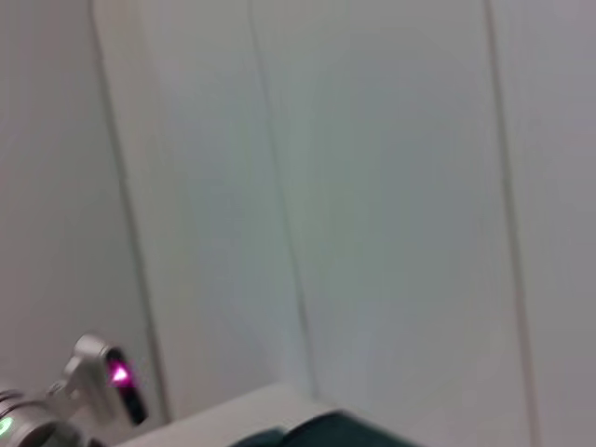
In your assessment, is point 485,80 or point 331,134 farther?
point 331,134

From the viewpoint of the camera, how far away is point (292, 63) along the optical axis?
2.418 feet

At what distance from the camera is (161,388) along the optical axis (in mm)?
1594

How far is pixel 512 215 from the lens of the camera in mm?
519

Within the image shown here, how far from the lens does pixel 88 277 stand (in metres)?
1.503

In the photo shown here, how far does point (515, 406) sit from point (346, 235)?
278 millimetres

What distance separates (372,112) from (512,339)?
0.282 m

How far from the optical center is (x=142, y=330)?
5.149ft

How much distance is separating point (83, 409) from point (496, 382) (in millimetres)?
398

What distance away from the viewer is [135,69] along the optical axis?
127.2 cm

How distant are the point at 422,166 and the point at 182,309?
2.846 feet

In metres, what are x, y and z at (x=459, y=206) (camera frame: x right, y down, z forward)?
(0.156, -0.020, 0.566)

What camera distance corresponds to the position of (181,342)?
136.6 cm

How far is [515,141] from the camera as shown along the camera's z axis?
1.636 ft

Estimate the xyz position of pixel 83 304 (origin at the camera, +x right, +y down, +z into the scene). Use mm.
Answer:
(-584, 206, 1502)

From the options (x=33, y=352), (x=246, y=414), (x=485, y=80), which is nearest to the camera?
(x=485, y=80)

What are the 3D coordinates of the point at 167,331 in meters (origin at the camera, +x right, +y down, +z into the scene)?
(-0.350, 0.270, 1.444)

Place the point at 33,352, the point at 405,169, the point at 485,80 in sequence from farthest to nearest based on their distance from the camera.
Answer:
the point at 33,352 > the point at 405,169 > the point at 485,80

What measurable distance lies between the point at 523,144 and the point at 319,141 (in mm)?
292

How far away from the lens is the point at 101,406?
0.498 m

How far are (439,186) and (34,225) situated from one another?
3.893ft

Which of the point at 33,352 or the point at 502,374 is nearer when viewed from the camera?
the point at 502,374

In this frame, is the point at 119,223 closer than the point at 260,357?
No
